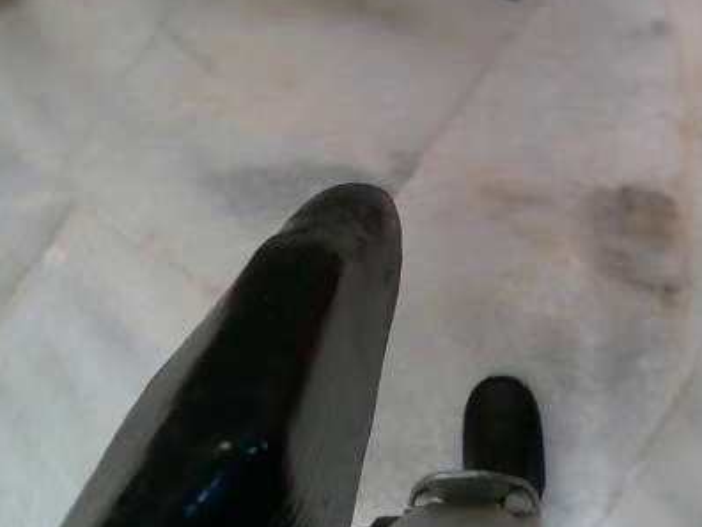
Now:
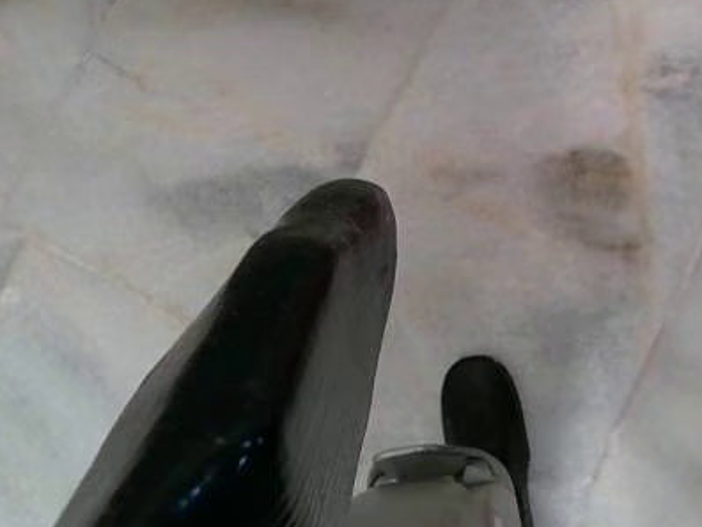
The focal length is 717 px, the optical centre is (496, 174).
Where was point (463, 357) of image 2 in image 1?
[491, 376]
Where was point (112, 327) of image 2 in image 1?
[150, 299]
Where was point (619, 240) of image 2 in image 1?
[659, 281]
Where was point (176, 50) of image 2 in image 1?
[246, 37]
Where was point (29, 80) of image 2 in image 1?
[100, 48]
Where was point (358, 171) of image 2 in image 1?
[410, 179]
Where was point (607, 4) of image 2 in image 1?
[674, 47]
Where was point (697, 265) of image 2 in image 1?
out of view
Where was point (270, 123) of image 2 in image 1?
[329, 120]
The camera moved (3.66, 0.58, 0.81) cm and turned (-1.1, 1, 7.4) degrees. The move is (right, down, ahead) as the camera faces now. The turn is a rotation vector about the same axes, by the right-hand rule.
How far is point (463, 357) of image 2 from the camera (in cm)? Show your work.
Match in image 1: (491, 376)
Lens distortion: small
With the camera's turn undone = (491, 376) rotated by (1.1, -1, -7.4) degrees = (504, 361)
Disparity in x = 504 - 463 = 41 px
Pixels from centre = 504 - 496 = 8 px
Depth = (focal length * move right - pixels from centre * move ahead) / disparity = (717 * 3.66 - 8 * 0.81) / 41 = (2624.22 - 6.48) / 41 = 2617.74 / 41 = 63.8 cm
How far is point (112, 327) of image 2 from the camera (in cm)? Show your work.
Match in image 1: (150, 299)
Lens distortion: small
With the camera's turn undone = (150, 299) rotated by (1.1, -1, -7.4) degrees = (154, 330)
Disparity in x = 154 - 112 = 42 px
Pixels from centre = 154 - 496 = -342 px
Depth = (focal length * move right - pixels from centre * move ahead) / disparity = (717 * 3.66 - (-342) * 0.81) / 42 = (2624.22 - (-277.02)) / 42 = 2901.24 / 42 = 69.1 cm
